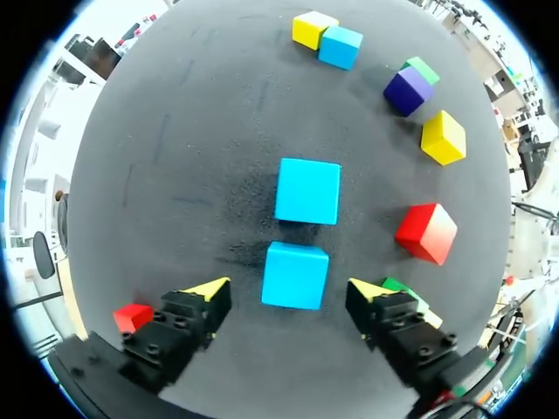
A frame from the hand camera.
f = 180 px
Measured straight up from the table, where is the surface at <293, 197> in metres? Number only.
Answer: 0.030
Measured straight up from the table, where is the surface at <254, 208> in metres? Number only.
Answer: 0.000
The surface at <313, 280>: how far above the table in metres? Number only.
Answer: 0.030
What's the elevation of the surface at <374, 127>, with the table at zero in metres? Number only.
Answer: 0.000
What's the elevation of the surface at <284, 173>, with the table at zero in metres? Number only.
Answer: 0.030
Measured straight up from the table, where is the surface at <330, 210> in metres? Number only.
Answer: 0.030
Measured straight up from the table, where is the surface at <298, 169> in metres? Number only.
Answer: 0.030
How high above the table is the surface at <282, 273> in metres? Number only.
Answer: 0.030
